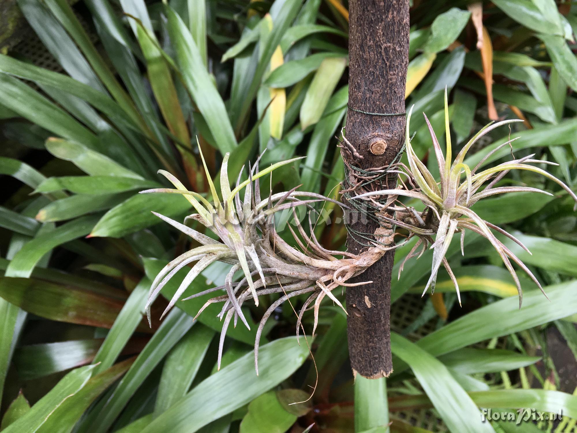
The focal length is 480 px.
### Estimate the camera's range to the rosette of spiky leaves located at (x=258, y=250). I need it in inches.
9.9 in.

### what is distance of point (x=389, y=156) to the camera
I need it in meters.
0.275 m.

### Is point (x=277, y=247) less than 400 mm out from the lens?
Yes.

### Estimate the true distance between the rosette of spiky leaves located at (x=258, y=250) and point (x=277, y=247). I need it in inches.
0.7 in.

